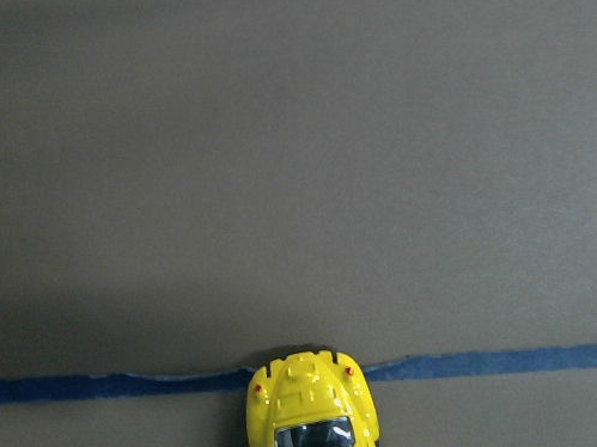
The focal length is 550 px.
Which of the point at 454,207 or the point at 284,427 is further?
the point at 454,207

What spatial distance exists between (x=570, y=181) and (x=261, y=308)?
0.127m

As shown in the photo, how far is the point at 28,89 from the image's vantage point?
0.200 m

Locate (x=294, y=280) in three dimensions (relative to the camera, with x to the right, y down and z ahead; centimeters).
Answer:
(-0.1, 2.1, 20.8)

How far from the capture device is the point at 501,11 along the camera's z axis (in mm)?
204

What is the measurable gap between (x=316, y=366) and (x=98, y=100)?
0.122m

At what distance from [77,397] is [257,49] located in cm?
14.6

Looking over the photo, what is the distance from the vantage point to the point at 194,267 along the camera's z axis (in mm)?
206

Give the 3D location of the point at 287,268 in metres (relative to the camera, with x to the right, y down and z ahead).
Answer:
(-0.004, 0.017, 0.208)

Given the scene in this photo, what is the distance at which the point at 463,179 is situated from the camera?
0.208 m

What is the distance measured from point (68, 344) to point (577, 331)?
0.632 feet

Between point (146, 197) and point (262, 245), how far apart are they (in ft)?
0.151

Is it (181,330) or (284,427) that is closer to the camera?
(284,427)

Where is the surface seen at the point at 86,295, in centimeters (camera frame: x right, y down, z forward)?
(-7.9, 2.7, 20.5)

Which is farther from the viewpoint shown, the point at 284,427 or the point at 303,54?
the point at 303,54

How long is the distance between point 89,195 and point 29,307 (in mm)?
48

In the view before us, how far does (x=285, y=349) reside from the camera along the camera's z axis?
20.8cm

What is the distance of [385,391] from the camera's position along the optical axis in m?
0.209

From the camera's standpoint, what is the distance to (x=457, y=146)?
207 mm

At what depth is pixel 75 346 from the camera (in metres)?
0.206

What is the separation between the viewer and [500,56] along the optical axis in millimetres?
205
